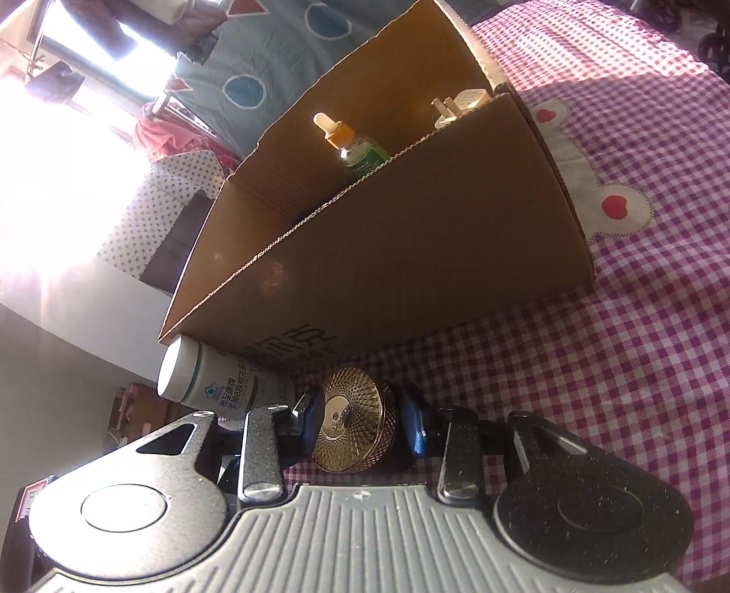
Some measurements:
distance from camera to the point at (227, 544)? No need to be exact. -> 42 millimeters
Is the point at (226, 236) nearer to the point the photo was taken from than the point at (295, 201)? -> yes
Please estimate how far the point at (391, 357) lies from the point at (227, 544). No need to be exact. -> 173 millimeters
